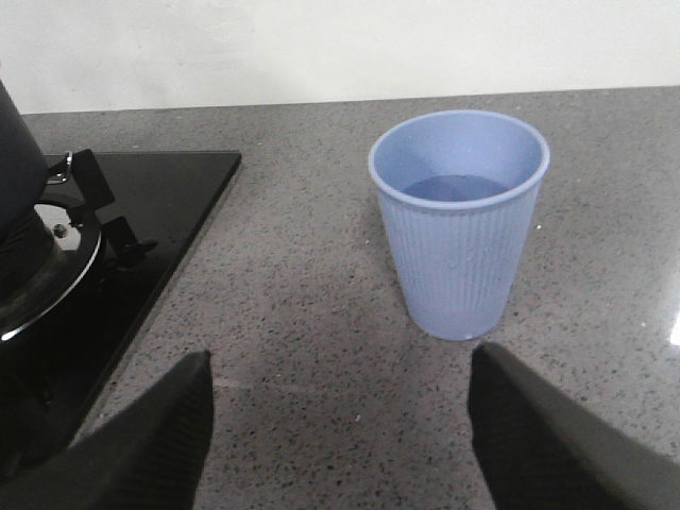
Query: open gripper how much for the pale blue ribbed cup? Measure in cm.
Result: about 7.3 cm
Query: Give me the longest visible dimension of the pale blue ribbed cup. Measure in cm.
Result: about 11.7 cm
